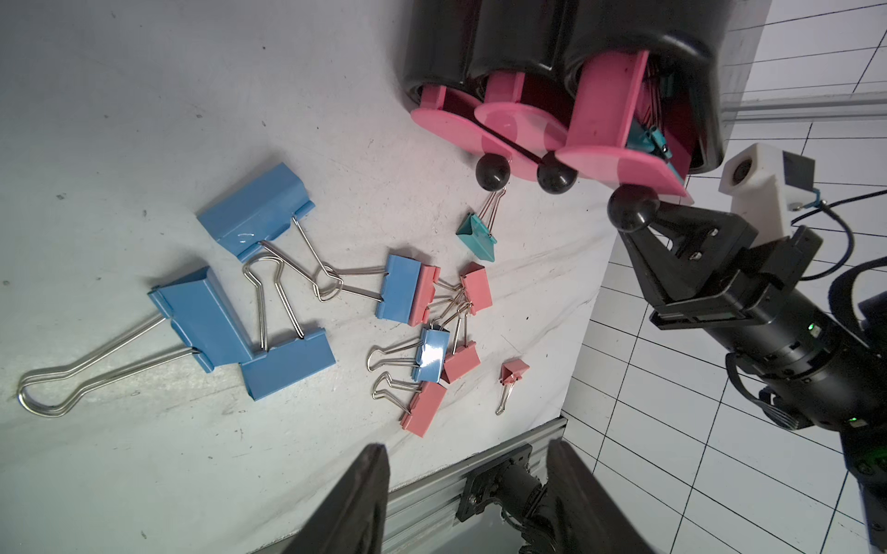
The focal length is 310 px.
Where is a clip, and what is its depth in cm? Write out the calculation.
Position in the image: (288, 362)
Edge pixels: (243, 267), (295, 381)
Apparent span = sqrt((295 - 243)^2 + (381 - 267)^2) = 125 px
True span ≈ 7.5 cm
Depth = focal length * true span / apparent span = 310 * 7.5 / 125 = 18.6 cm
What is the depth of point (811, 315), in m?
0.183
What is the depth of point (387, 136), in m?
0.228
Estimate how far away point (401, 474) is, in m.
0.343
